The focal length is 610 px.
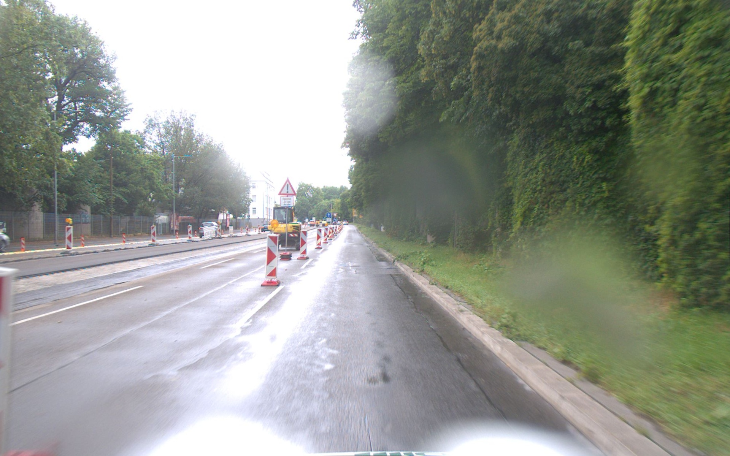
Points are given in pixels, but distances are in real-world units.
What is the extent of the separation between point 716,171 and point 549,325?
2802 mm

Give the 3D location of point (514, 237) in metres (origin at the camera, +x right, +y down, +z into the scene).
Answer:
(3.72, 0.32, 15.82)

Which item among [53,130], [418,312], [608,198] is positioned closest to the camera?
[418,312]

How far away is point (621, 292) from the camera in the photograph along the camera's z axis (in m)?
9.55

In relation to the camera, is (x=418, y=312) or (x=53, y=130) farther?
(x=53, y=130)

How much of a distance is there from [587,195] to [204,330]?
8861 mm

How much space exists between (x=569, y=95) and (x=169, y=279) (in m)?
11.7

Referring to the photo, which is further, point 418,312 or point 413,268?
point 413,268

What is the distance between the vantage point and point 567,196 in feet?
46.3

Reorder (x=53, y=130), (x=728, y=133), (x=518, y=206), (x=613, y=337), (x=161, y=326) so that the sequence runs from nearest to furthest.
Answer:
(x=613, y=337), (x=728, y=133), (x=161, y=326), (x=518, y=206), (x=53, y=130)

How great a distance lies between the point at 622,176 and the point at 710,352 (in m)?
7.49

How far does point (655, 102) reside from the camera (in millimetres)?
8838

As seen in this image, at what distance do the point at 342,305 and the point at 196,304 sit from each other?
2830mm

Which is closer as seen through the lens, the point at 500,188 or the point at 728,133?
the point at 728,133

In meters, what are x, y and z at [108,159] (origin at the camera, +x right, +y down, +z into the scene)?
(-26.52, -6.25, 62.10)

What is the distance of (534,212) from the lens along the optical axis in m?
14.9

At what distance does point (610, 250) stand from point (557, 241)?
4.33ft

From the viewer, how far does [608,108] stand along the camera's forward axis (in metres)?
12.7

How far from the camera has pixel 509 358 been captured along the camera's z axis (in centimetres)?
700

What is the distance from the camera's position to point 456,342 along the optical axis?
8360mm

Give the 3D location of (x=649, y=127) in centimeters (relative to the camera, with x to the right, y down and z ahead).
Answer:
(407, -135, 897)

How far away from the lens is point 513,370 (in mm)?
6854

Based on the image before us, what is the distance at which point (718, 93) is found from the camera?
25.2 feet
